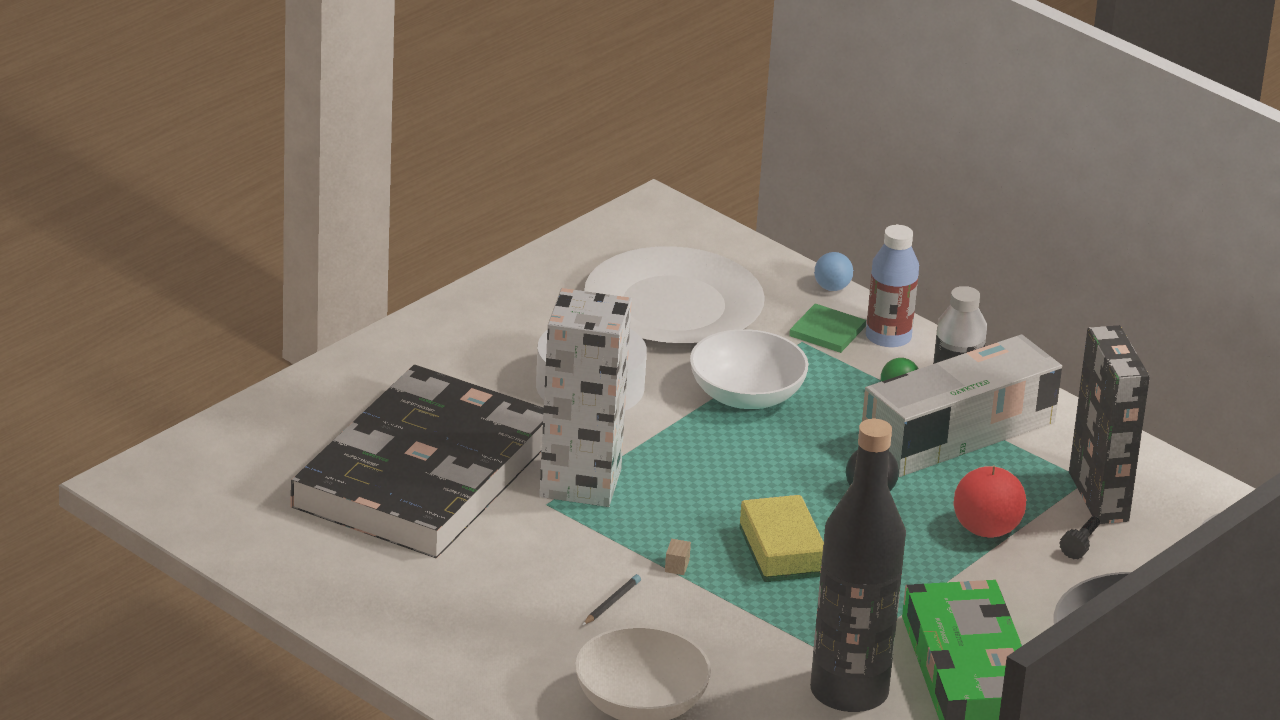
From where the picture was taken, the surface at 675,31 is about 6.85 meters away.
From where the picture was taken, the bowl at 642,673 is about 4.07 meters away.
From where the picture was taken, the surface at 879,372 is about 4.54 meters away.
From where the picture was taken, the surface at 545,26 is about 6.84 meters away.
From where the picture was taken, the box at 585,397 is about 4.23 meters away.
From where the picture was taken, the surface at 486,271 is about 4.67 meters away.
